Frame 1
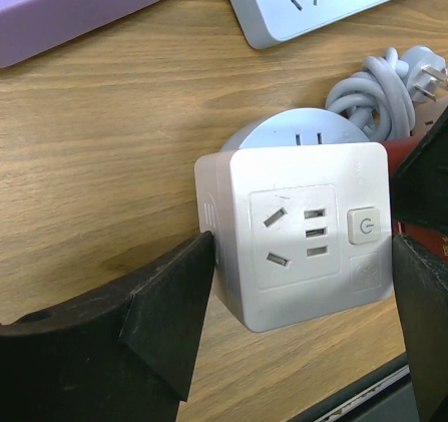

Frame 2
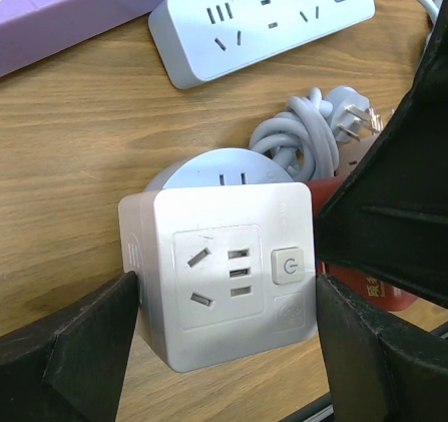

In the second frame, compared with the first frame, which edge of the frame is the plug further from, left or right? right
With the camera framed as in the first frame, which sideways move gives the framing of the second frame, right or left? right
